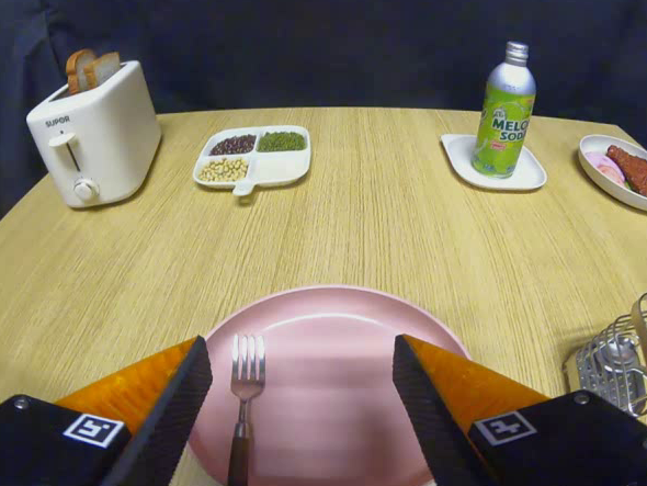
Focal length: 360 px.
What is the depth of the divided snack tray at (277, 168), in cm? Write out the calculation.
True size ≈ 15.7 cm
Opposite edges: (194, 164), (310, 156)
Size in pixels = √((310 - 194)² + (164 - 156)²) = 116 px
Depth = focal length × true size / size in pixels = 360 × 15.7 / 116 = 48.7 cm
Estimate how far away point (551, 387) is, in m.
0.19
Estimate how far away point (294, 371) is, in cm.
23.4
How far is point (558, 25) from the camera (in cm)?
48.1
